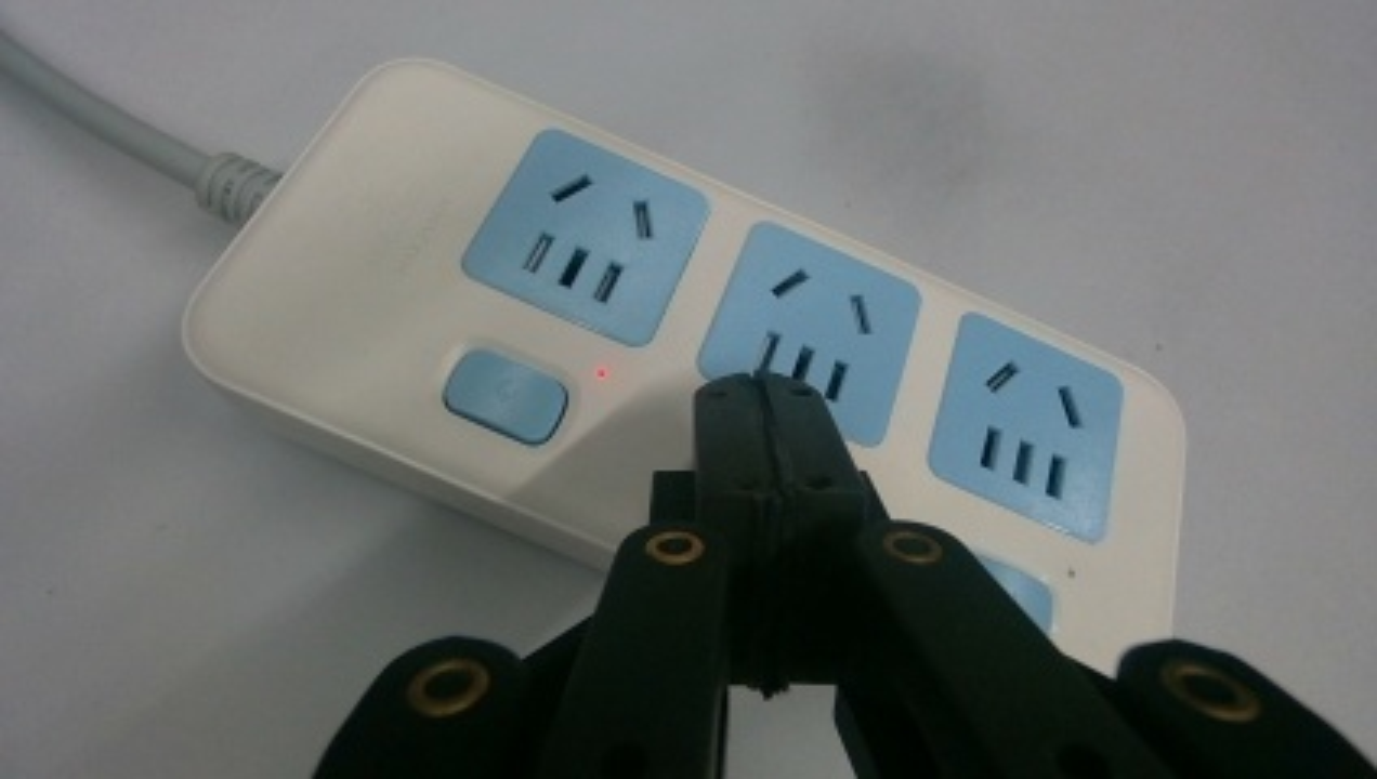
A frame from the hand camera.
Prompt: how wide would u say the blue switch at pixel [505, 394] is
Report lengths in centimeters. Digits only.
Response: 1.1

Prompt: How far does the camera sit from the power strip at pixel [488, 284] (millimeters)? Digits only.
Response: 115

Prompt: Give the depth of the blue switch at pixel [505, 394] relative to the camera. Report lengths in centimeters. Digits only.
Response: 10.9

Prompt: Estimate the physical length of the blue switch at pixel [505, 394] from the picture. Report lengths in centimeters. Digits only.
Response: 1.8

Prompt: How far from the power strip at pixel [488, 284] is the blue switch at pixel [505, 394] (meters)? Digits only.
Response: 0.019

